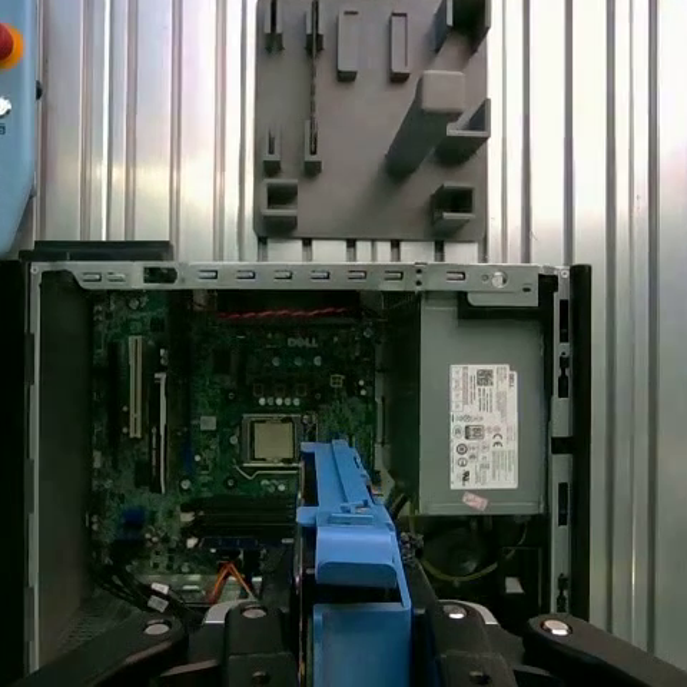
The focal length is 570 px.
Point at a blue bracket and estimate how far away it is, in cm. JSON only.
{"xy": [361, 640], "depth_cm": 12.1}
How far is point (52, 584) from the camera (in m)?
0.373
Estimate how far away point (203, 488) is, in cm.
48.7
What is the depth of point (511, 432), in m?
0.353
